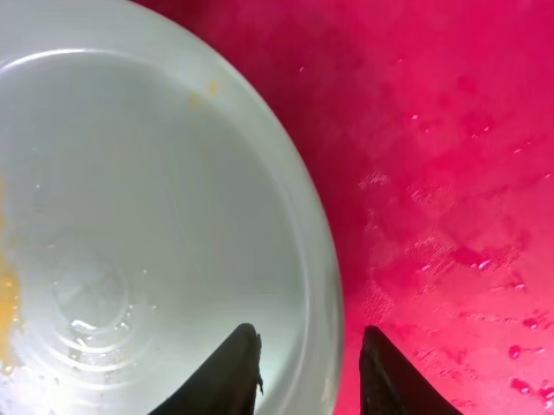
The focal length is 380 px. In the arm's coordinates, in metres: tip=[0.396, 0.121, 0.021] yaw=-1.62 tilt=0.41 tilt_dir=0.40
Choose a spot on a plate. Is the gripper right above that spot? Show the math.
Plate: pixel (136, 234)
Spot straight below the gripper: (318, 313)
Error right in the picture ≈ -0.062 m
Error up in the picture ≈ 0.022 m
Picture right, in the arm's axes = (cos(yaw), sin(yaw)) = (cos(-1.62), sin(-1.62)) = (-0.049, -0.999)
Picture up, in the arm's axes = (-sin(yaw), cos(yaw)) = (0.999, -0.049)
Move = error right · picture right + error up · picture up = -0.062 · (-0.049, -0.999) + 0.022 · (0.999, -0.049) = (0.025, 0.061) m
New position = tip + move = (0.396, 0.121) + (0.025, 0.061) = (0.421, 0.182) m
Length of the move = √(0.025² + 0.061²) = 0.066 m
Lined up (within 0.02 m)? 0.066 ≥ 0.02, so no
